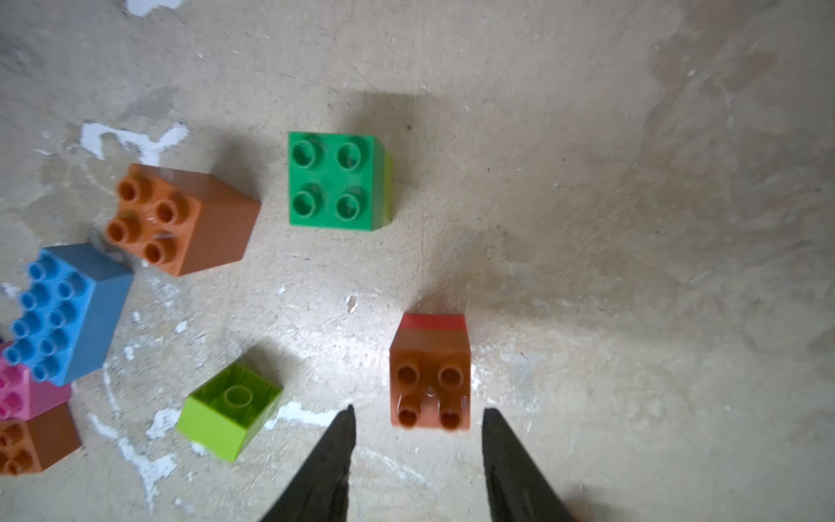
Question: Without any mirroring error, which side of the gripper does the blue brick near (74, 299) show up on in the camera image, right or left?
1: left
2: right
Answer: 1: left

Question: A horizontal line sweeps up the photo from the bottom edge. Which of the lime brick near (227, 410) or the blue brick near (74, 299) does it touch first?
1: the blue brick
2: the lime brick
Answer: 2: the lime brick

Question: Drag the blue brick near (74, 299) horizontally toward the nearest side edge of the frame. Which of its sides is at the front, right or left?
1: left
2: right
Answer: 1: left

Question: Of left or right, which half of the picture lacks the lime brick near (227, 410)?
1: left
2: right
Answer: 2: right

